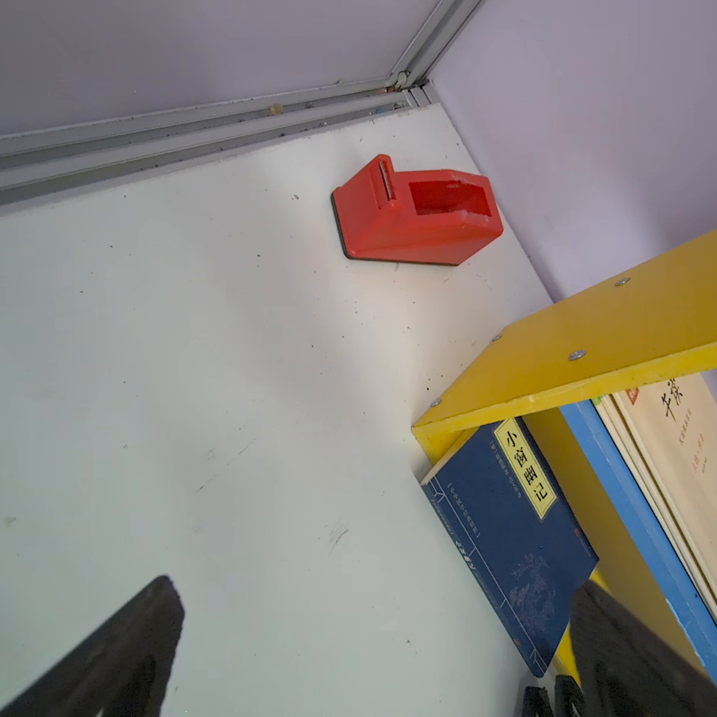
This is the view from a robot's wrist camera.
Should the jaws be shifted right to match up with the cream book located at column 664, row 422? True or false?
True.
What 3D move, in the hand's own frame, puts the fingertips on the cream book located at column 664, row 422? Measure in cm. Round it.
Move the gripper 20 centimetres right, 7 centimetres down and 17 centimetres forward.
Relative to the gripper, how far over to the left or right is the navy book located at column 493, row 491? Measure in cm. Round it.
It's 10 centimetres right.
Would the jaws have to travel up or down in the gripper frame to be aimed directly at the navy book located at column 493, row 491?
To aim directly at the navy book located at column 493, row 491, the end effector must shift, in its own frame, down.
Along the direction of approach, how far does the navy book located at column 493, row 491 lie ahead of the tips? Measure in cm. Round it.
Estimated 20 centimetres.
